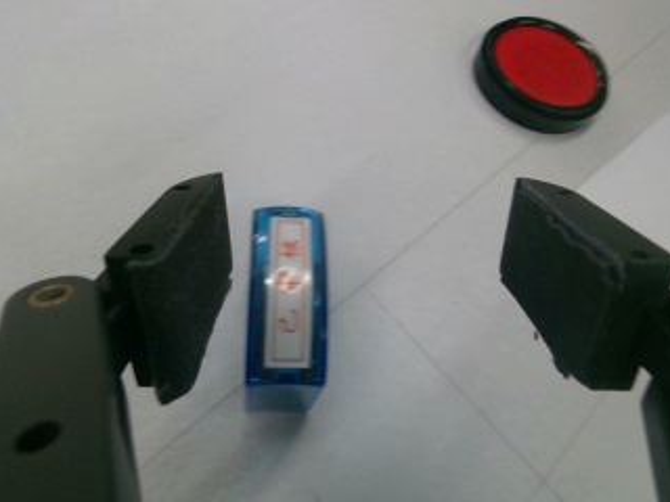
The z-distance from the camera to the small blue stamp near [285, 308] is 10.7 cm.
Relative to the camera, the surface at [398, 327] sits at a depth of 16.9 cm.
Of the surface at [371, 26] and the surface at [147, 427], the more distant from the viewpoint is the surface at [371, 26].
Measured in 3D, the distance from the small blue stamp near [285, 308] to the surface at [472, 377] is 9.1 cm.
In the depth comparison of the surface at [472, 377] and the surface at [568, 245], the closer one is the surface at [568, 245].
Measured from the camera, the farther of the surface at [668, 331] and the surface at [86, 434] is the surface at [668, 331].
